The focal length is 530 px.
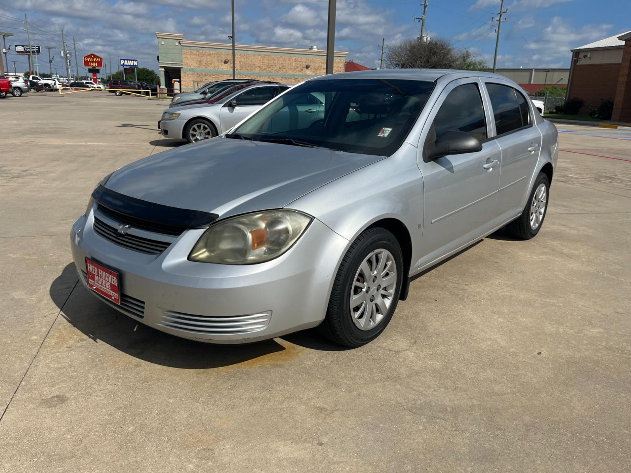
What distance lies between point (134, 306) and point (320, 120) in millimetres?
2041

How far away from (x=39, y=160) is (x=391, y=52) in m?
41.0

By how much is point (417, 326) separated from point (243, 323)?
142cm

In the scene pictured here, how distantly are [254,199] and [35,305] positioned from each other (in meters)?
2.03

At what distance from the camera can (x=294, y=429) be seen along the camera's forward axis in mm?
2531

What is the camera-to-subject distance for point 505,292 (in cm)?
426

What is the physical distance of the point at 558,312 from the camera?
12.8ft

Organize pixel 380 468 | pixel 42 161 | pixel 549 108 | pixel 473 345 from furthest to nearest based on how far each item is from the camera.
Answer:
pixel 549 108 → pixel 42 161 → pixel 473 345 → pixel 380 468

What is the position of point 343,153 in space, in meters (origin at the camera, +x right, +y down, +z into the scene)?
(0.19, -0.55, 3.48)

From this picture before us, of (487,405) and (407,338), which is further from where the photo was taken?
(407,338)

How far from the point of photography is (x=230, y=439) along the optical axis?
2.45m

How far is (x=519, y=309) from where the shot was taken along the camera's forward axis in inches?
155

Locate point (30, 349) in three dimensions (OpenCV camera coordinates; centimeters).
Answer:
(-170, 68, 315)

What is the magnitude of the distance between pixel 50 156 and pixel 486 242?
27.8 ft

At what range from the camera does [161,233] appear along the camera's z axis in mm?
2789

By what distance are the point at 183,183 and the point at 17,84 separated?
1635 inches

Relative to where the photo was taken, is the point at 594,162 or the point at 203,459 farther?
the point at 594,162

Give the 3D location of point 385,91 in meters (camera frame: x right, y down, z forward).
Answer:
(0.52, -1.10, 3.97)

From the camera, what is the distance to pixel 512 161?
15.2ft

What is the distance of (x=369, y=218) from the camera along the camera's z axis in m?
3.01

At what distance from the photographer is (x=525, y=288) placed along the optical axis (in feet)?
14.3

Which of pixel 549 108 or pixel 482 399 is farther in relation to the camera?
pixel 549 108

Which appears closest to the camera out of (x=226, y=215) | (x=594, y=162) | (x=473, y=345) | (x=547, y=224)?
(x=226, y=215)
